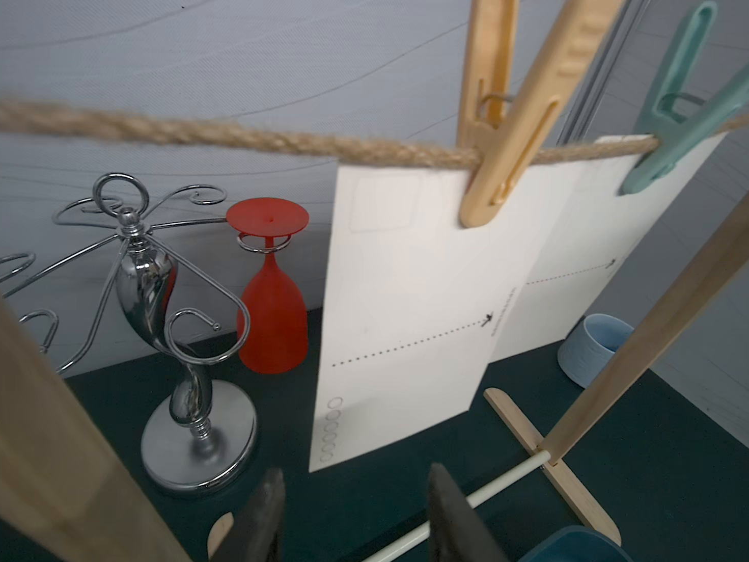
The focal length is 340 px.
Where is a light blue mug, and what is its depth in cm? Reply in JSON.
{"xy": [576, 364], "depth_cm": 56.8}
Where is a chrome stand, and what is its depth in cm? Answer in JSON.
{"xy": [195, 453], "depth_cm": 42.9}
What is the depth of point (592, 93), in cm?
65.2
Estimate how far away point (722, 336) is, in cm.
56.2
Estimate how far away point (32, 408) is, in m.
0.075
